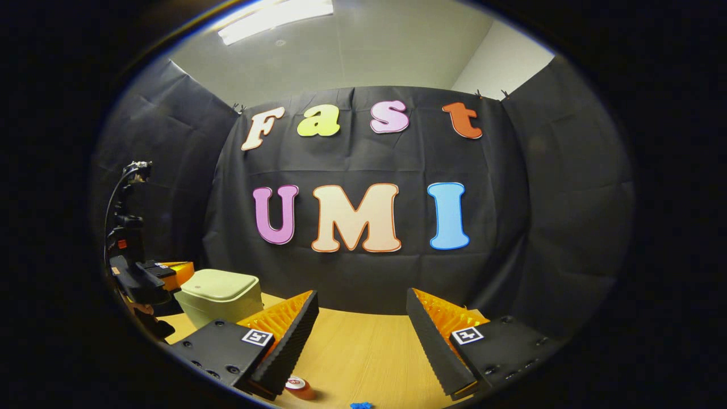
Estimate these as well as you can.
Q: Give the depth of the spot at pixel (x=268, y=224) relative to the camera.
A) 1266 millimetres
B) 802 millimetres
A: B)
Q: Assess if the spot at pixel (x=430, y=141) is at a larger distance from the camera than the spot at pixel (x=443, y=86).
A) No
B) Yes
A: A)
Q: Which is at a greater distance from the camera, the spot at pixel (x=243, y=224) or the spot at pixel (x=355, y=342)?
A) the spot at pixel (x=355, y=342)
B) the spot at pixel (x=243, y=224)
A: B)
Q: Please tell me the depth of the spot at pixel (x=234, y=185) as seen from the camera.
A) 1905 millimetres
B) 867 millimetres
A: B)
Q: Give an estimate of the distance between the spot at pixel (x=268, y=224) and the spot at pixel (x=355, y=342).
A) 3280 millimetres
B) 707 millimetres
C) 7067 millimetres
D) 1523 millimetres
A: B)
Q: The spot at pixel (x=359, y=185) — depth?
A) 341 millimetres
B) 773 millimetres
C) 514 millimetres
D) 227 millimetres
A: B)
